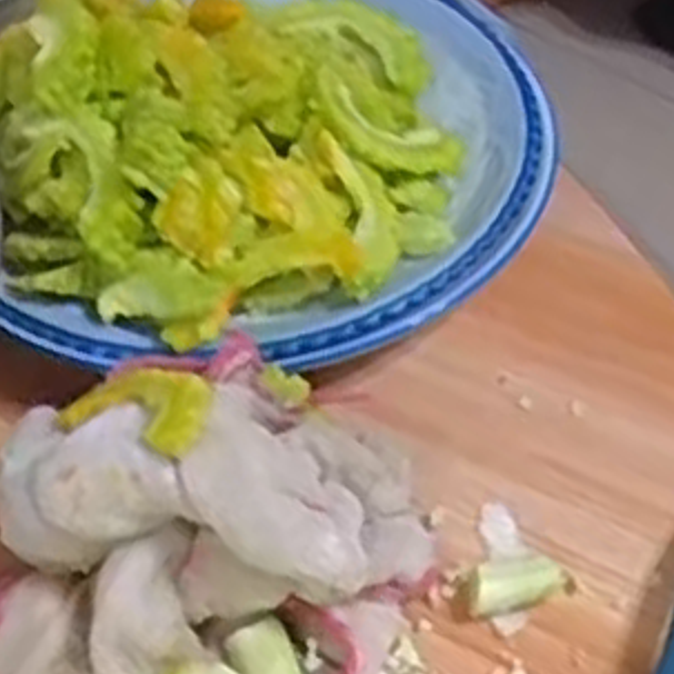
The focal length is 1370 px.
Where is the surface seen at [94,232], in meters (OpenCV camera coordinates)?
(-0.083, -0.036, 0.466)

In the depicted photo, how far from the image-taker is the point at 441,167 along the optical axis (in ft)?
1.695

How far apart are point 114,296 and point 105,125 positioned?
2.42 inches

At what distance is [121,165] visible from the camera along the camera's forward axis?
1.519 ft

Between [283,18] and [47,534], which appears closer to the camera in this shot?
[47,534]

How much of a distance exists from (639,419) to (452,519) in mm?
75

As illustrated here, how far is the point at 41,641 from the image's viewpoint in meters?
0.397

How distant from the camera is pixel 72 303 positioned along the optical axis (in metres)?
0.479

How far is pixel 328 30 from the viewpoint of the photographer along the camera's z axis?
21.83 inches

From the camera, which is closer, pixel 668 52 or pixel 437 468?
pixel 437 468

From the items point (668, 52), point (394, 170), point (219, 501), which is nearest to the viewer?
point (219, 501)

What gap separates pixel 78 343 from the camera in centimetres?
47.0

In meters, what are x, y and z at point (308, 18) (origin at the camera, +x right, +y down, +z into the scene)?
(-0.012, -0.132, 0.558)

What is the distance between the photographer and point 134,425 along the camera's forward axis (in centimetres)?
38.9

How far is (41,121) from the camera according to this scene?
47.9cm

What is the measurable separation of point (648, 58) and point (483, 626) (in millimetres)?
1410

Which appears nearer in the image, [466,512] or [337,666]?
[337,666]

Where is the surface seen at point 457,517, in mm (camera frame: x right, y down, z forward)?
(39, 57, 450)

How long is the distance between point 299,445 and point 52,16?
0.192 m

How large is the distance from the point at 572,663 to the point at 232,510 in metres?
0.115

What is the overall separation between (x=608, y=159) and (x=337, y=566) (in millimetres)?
1462

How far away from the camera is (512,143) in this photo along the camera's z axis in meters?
0.526

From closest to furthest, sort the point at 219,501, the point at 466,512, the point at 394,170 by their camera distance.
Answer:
the point at 219,501
the point at 466,512
the point at 394,170
